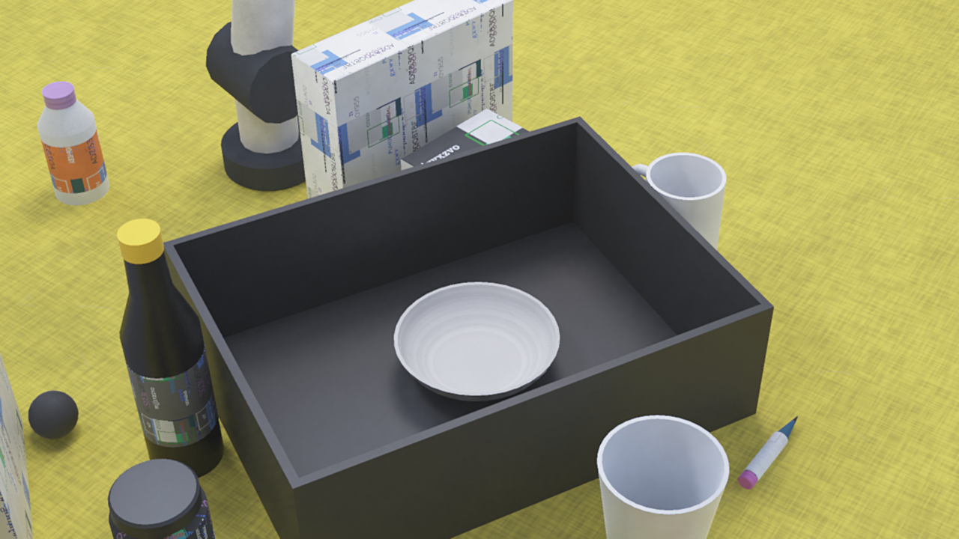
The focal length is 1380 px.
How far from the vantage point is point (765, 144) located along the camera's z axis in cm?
144.7

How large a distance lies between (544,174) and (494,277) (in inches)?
4.25

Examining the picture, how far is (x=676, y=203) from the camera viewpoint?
119.1 cm

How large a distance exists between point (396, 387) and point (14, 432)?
31.0cm

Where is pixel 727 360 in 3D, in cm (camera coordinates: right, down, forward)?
(19.5, 7.2, 108.4)

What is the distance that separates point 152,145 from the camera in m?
1.457

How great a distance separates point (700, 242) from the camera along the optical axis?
113.3 centimetres

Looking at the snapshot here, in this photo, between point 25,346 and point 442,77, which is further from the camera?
point 442,77

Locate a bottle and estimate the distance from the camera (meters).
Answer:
(166,357), 1.013 meters

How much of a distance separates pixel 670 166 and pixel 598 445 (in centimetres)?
29.8

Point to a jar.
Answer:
(159, 503)

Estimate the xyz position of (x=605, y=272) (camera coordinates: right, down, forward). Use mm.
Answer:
(118, 2, 1286)

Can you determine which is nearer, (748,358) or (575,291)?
(748,358)

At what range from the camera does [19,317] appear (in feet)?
4.105

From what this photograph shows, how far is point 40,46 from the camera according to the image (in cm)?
161.6

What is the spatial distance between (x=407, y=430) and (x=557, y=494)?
5.42 inches

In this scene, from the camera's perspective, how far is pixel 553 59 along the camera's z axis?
1.580m

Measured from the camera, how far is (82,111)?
1.336 m

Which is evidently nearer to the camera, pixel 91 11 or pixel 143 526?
pixel 143 526
